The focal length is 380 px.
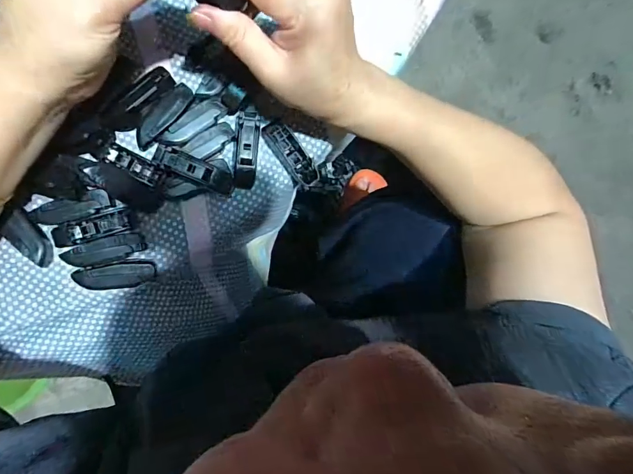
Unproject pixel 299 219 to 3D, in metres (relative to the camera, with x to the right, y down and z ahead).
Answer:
(-0.057, -0.054, 1.110)

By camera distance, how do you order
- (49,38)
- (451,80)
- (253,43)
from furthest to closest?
(451,80), (253,43), (49,38)

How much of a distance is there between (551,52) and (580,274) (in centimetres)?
133.2

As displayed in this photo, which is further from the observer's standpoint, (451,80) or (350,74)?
(451,80)

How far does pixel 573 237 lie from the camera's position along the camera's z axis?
1.015ft

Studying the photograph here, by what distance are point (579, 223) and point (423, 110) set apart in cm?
15.2

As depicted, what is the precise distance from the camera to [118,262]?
0.857 ft

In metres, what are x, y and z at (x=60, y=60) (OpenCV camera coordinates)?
(-0.118, -0.081, 0.161)

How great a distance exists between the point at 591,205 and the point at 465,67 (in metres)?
0.713

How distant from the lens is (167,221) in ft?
0.908

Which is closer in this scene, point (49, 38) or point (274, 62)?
point (49, 38)

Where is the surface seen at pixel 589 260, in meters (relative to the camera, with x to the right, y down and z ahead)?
(0.200, 0.017, 0.303)

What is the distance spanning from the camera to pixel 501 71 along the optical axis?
125.5cm

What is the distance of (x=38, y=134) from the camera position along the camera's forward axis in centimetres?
19.4

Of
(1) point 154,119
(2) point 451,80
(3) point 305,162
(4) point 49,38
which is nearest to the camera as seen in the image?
(4) point 49,38

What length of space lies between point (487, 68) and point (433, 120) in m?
1.158

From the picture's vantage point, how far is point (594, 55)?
134.3 centimetres

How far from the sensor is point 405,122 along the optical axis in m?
0.266

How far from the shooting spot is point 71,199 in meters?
0.244

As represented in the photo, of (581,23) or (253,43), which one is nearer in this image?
(253,43)

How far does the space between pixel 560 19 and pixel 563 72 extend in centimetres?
17.3

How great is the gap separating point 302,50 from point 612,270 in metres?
1.710

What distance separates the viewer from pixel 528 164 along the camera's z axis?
31.3 centimetres
